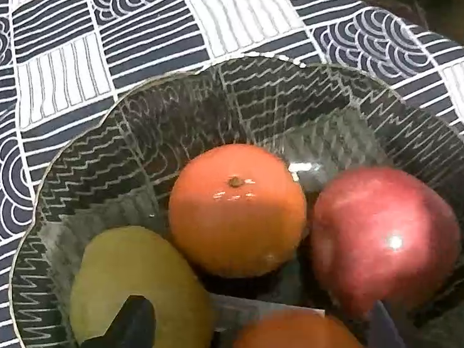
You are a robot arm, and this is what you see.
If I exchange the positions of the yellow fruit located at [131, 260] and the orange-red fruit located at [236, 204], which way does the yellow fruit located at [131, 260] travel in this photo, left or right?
Right.
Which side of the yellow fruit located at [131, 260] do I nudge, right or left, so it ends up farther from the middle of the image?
Right.
